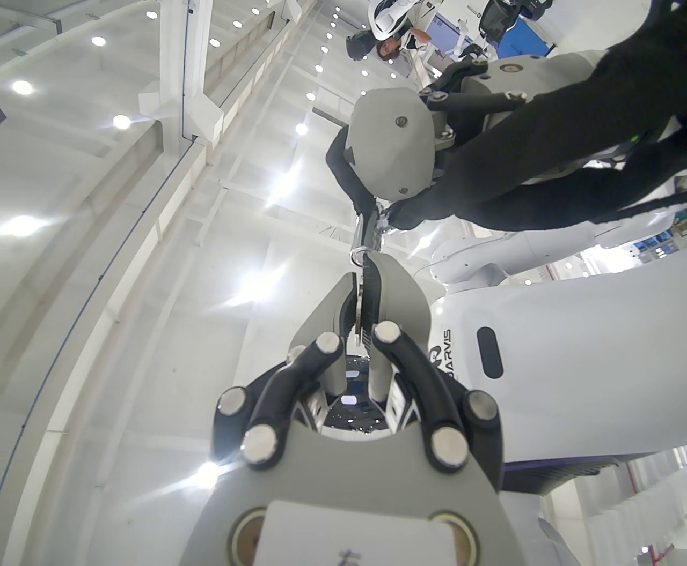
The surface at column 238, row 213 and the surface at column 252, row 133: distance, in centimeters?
174.6 cm or so.

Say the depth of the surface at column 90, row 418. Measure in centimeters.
Approximately 343.9 cm.

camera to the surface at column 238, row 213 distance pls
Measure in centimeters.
Maybe 481.6 cm.

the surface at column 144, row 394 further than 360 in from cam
No

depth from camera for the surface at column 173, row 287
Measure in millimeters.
The surface at column 173, row 287 sits about 4248 mm away.

